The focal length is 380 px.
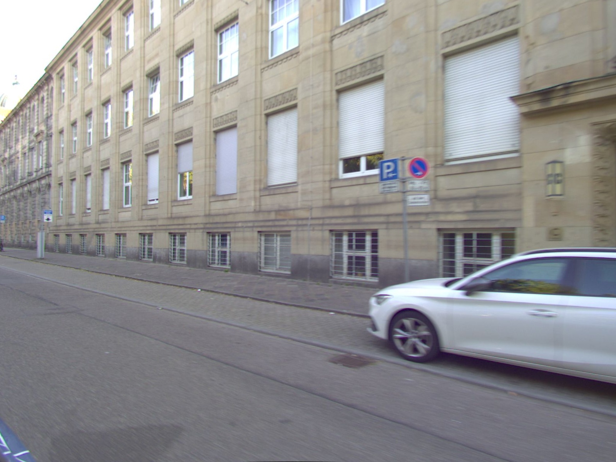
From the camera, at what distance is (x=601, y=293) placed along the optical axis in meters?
3.77

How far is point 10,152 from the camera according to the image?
1826 inches

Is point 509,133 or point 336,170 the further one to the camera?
point 336,170

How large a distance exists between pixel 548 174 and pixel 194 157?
43.8 ft

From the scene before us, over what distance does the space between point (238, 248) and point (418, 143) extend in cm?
758

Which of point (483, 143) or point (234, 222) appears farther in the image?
point (234, 222)

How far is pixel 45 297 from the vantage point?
975cm

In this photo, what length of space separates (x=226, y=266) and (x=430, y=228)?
27.9 feet

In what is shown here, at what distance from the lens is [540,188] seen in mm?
7750

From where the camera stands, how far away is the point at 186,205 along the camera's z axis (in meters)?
17.3

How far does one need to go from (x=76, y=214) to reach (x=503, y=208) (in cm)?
2855

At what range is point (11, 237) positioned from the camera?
4363 centimetres

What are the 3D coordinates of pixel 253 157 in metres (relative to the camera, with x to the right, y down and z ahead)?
(-2.01, -2.63, 14.01)

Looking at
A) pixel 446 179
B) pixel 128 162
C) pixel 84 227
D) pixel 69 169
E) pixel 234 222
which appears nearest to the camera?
pixel 446 179

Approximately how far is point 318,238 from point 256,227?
2899mm

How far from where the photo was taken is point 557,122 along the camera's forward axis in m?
7.55

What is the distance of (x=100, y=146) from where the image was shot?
81.5ft

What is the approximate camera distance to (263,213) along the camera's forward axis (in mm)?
13488

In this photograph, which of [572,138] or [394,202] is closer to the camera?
[572,138]

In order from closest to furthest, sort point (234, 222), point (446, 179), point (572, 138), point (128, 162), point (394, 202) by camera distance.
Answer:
1. point (572, 138)
2. point (446, 179)
3. point (394, 202)
4. point (234, 222)
5. point (128, 162)

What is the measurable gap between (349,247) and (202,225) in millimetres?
7440

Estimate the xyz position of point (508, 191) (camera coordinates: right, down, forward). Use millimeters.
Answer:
(4276, -831, 8388)

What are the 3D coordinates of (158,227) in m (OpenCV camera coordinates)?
(-7.35, -0.17, 18.68)
